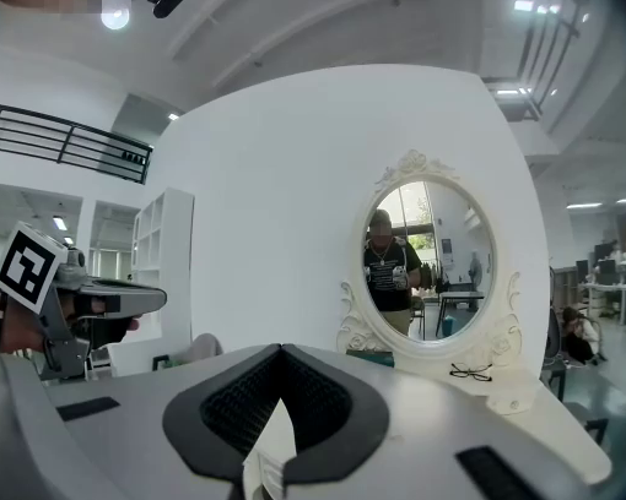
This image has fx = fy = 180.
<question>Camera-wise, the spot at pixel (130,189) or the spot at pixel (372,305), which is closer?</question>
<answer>The spot at pixel (372,305)</answer>
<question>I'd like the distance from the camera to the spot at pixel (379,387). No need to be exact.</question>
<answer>64 millimeters</answer>
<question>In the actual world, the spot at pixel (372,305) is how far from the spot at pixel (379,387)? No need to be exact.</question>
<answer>614 millimeters</answer>
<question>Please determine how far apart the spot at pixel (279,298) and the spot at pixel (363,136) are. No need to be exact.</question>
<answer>820 millimeters</answer>
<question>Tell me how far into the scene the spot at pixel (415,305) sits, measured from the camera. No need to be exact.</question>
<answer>610 millimeters</answer>
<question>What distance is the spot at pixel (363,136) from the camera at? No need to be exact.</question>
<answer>731 millimeters</answer>
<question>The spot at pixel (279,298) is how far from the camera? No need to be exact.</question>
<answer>837 millimeters</answer>
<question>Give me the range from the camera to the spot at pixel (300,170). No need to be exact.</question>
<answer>857 millimeters</answer>
